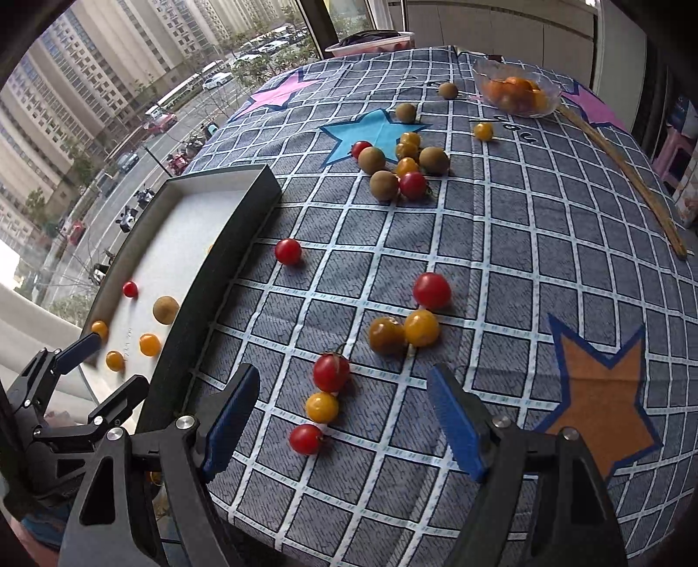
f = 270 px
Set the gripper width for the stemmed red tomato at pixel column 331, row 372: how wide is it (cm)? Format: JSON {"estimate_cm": 2.1}
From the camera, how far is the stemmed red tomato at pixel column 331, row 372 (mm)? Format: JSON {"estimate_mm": 149}
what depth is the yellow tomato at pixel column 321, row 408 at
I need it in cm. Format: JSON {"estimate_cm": 14.5}
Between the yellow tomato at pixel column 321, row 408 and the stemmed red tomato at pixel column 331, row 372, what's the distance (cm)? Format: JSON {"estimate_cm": 2.2}
